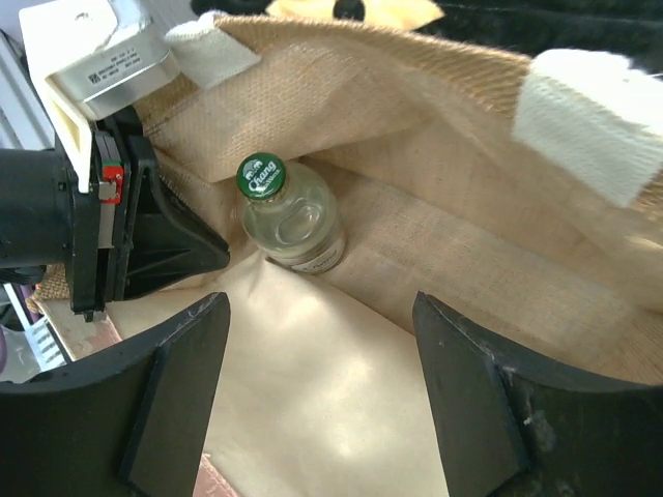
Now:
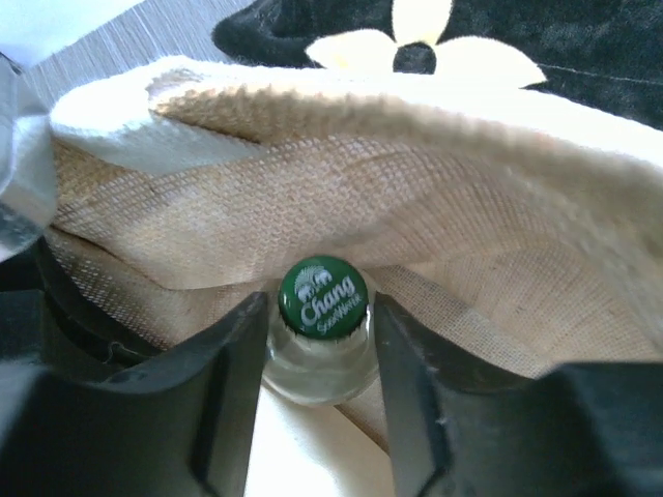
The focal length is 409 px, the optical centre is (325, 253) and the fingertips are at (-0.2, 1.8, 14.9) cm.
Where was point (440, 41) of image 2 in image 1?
out of view
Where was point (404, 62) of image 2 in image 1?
[340, 10]
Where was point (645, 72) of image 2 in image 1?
[507, 3]
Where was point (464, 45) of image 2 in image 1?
out of view
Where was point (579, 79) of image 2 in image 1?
[466, 12]
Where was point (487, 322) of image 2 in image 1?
[424, 204]
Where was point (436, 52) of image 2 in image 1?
[364, 2]
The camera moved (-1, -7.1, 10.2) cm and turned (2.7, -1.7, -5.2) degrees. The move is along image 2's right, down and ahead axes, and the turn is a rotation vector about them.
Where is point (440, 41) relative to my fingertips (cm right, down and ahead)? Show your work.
Same point in image 1: out of view, so can't triangulate
Estimated depth ≈ 27.8 cm
Right of the camera ≈ 7.9 cm
Down from the camera ≈ -14.6 cm
Offset = (right, down, depth) − fingertips = (7.9, -14.6, 27.8) − (-0.2, 1.8, 14.9) = (8.1, -16.4, 12.9) cm
Between the fingers? no
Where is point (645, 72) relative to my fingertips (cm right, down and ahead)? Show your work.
Same point in image 1: (507, 3)
Lens distortion: small
Without the rotation = (507, 3) rotated by (-2.7, 1.7, 5.2) degrees = (538, 43)
Parallax in x = 538 − 645 = -107 px
Pixels from centre = 538 − 325 = 213 px
Depth = (focal length × move right − pixels from centre × move ahead) / parallax = (409 × (-1) − 213 × 10.2) / (-107) = (-409 − 2172.6) / (-107) = -2581.6 / (-107) = 24.1 cm
Right of the camera ≈ 19.1 cm
Down from the camera ≈ -10.8 cm
Offset = (right, down, depth) − fingertips = (19.1, -10.8, 24.1) − (-0.2, 1.8, 14.9) = (19.3, -12.6, 9.2) cm
Between the fingers? no
